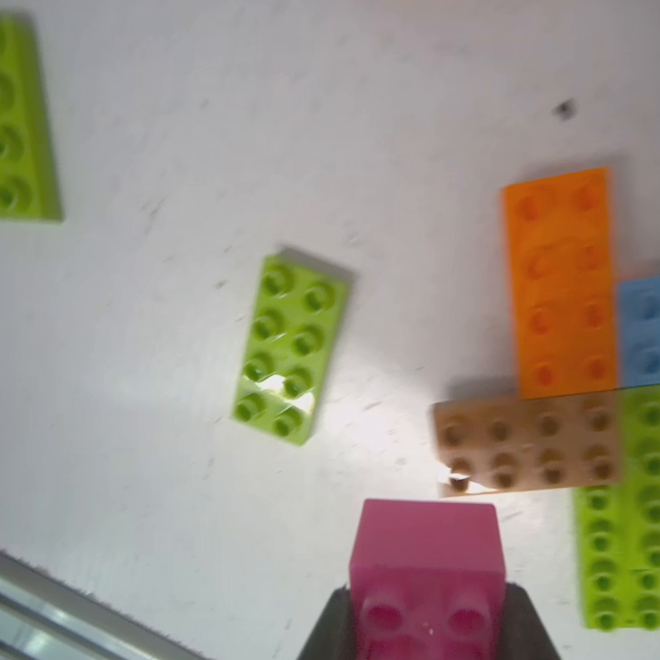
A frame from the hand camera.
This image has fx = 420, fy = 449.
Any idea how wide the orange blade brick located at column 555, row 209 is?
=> About 3.0 cm.
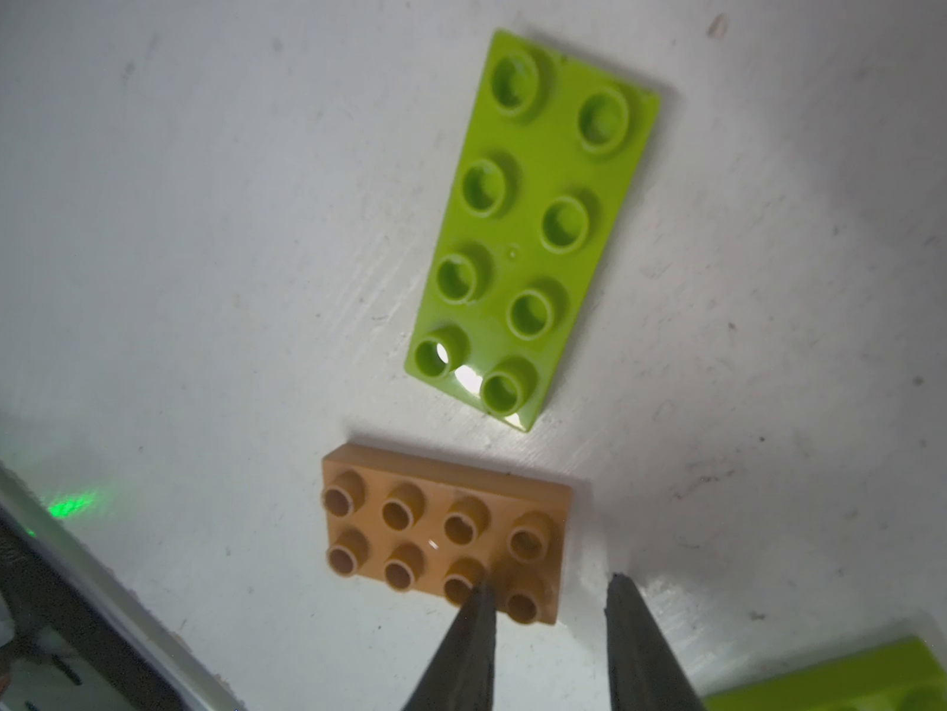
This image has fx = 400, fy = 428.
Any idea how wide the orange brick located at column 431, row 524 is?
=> About 3.3 cm.
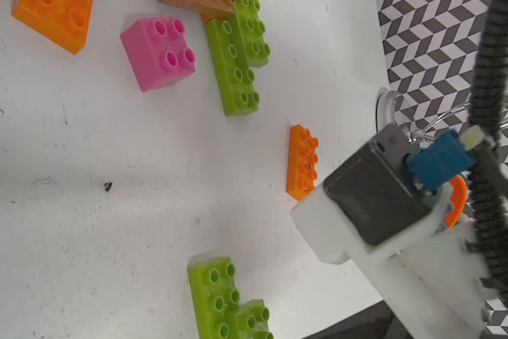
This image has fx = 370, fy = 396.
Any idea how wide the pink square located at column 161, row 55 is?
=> About 3.6 cm.
